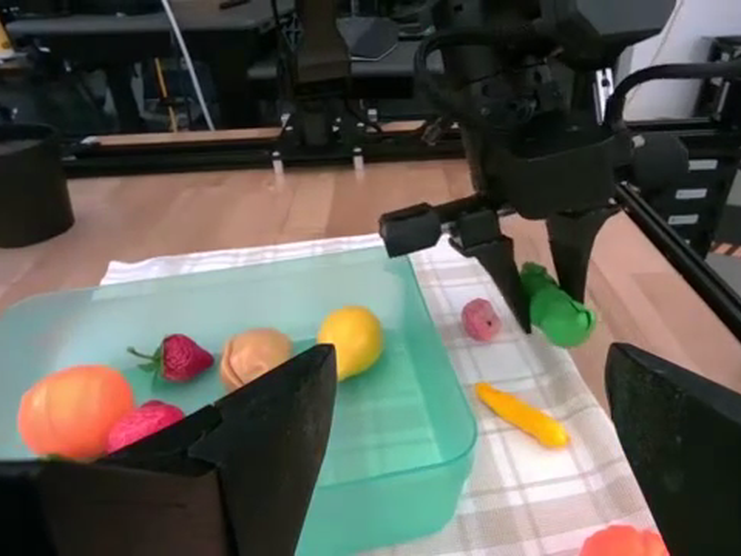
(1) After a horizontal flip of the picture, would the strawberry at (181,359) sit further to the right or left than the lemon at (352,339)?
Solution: right
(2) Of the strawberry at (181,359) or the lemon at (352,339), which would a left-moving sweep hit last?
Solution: the strawberry
